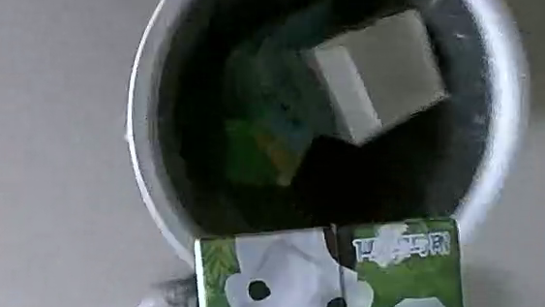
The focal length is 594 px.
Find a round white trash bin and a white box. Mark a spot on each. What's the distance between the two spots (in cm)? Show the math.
Round white trash bin: at (502, 44), depth ≈ 36.2 cm
White box: at (383, 73), depth ≈ 40.6 cm
Gap across the image ≈ 7.6 cm
Depth gap = 40.6 - 36.2 = 4.4 cm
Straight-line distance = √(gap across the image² + depth gap²) = √(7.6² + 4.4²) = 8.8 cm
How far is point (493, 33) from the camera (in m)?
0.362
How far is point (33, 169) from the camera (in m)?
0.547
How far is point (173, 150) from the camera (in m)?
0.353
